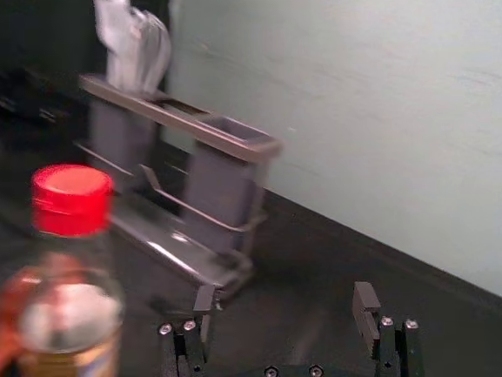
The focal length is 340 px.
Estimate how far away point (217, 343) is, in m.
0.299
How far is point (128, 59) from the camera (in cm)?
37.0
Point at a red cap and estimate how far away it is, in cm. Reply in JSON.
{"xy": [71, 194], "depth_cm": 14.0}
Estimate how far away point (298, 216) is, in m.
0.542
